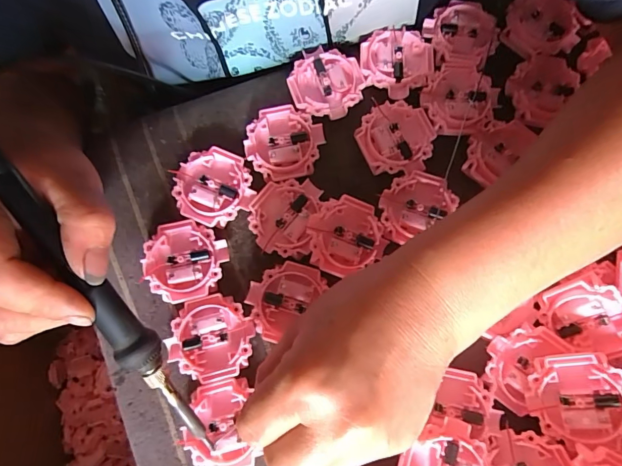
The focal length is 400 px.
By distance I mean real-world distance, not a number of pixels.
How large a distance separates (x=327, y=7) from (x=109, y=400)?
0.792 m

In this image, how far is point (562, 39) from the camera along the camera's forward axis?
0.992 ft

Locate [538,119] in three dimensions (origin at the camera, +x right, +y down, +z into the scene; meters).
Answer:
(0.159, -0.080, 0.286)

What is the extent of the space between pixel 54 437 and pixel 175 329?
27.49 inches

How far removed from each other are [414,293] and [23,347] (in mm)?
797

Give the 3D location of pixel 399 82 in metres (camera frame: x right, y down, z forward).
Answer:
(0.063, -0.107, 0.290)

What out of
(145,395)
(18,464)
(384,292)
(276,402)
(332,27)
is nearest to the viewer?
(276,402)

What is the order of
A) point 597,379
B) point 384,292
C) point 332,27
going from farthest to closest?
point 332,27
point 597,379
point 384,292

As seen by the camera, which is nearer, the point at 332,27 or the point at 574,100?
the point at 574,100

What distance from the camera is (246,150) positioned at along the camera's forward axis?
0.286 m

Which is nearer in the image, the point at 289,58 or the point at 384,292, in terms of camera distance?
the point at 384,292

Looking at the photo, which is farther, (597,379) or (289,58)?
(289,58)

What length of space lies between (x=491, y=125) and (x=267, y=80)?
167 millimetres

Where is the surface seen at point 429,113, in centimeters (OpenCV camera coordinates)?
(8.4, -8.5, 28.8)

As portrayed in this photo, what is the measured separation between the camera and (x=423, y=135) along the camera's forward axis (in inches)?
11.22

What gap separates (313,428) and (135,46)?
268 millimetres

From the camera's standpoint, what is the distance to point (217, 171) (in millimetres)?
283

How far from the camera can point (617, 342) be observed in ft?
0.783

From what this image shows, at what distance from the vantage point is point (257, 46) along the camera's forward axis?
0.977 feet

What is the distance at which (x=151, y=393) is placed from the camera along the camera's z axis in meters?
0.256

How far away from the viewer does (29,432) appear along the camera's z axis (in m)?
0.673

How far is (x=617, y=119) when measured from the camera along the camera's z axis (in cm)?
19.0

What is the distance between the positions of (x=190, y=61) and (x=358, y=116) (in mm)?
132
